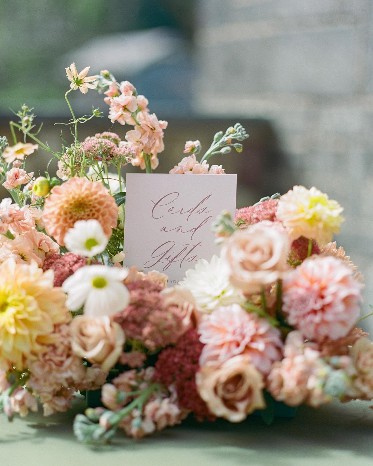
Depth of the blush signage card from the viewer?
A: 1.69m
B: 1.00m
B
Across, is the blush signage card bigger than 0.3m?
A: No
B: Yes
A
distance from camera to the orange dahlia near <78, 207>?
A: 0.22m
B: 0.56m
C: 0.35m
D: 0.89m
D
